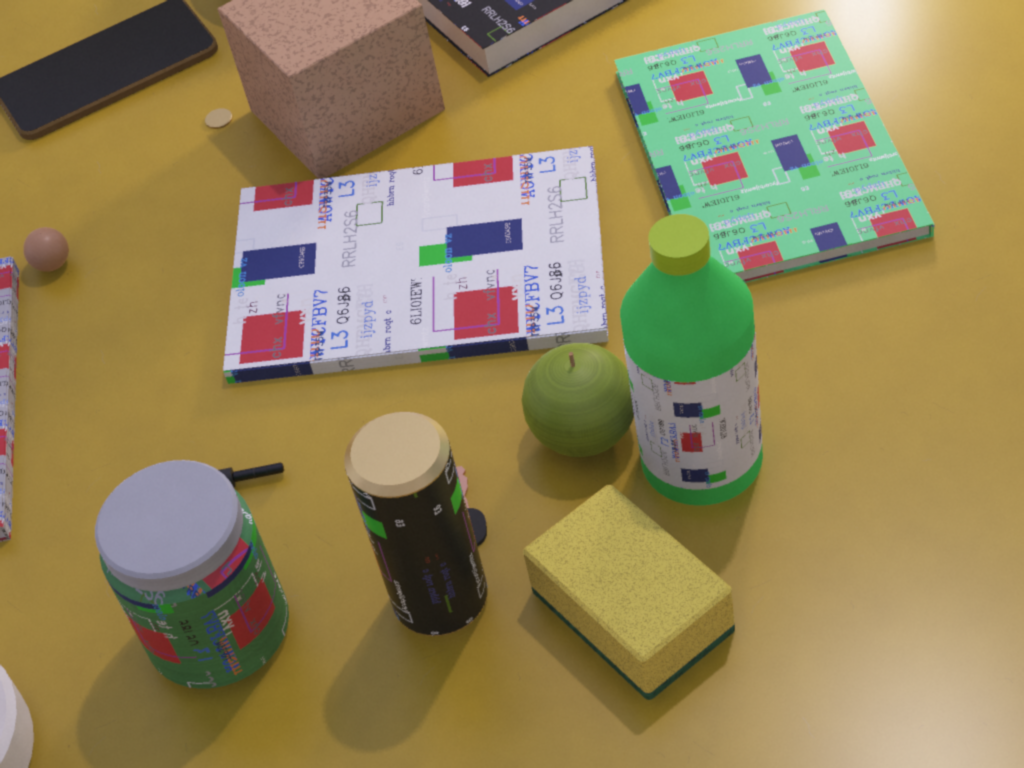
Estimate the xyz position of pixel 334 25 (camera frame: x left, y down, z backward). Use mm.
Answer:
(115, -232, -1219)

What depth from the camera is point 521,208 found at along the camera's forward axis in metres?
1.200

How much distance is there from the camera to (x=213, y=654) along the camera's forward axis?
0.984 meters

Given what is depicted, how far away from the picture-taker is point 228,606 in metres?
0.963

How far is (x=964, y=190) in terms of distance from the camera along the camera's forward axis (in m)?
1.172

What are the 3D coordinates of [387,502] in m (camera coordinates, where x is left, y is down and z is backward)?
(0.061, 0.058, -0.919)

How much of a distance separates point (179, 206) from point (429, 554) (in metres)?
0.414

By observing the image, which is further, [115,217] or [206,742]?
[115,217]

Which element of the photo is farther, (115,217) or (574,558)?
(115,217)

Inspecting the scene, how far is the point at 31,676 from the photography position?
103.5 centimetres

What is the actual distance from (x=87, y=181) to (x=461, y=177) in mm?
268

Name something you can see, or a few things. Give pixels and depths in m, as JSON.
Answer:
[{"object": "can", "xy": [417, 522], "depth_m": 0.933}]

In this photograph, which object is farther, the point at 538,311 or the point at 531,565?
the point at 538,311

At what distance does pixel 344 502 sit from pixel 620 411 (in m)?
0.169

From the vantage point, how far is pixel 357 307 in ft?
3.821

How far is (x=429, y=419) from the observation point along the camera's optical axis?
94.1cm

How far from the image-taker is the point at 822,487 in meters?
1.042

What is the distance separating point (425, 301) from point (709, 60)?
272 mm
